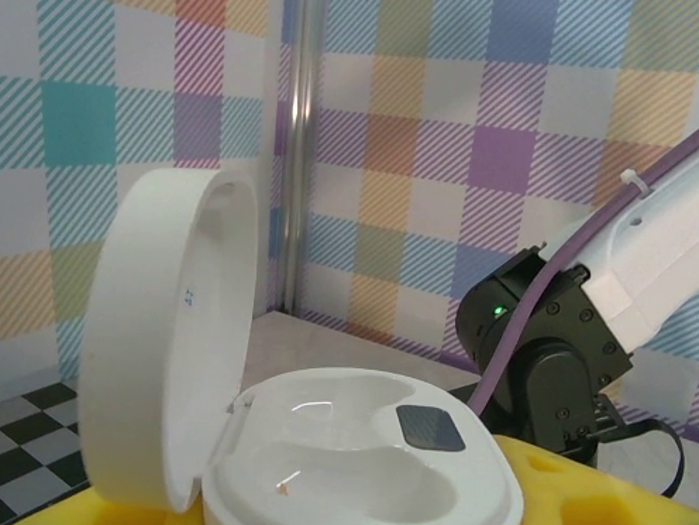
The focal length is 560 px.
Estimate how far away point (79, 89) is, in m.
0.591
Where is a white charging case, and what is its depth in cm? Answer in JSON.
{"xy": [351, 483], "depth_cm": 6.4}
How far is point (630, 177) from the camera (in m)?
0.282
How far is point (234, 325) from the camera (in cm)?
9.8
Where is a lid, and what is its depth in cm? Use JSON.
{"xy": [169, 312], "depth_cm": 5.4}
